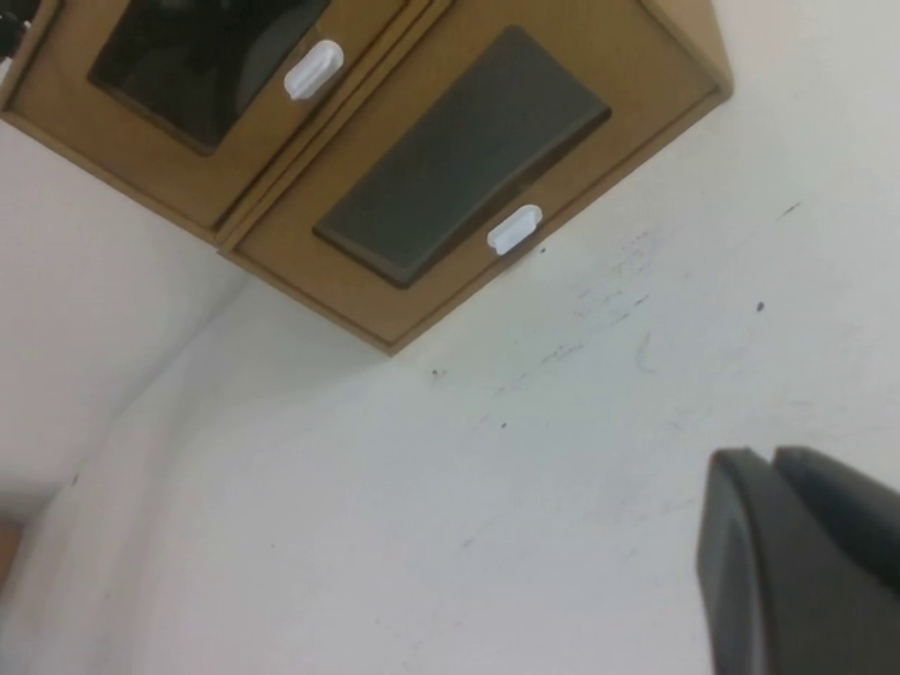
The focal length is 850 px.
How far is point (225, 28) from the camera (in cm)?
42.5
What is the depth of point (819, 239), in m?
0.338
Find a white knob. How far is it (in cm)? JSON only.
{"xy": [324, 62], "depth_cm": 42.7}
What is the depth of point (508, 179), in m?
0.481
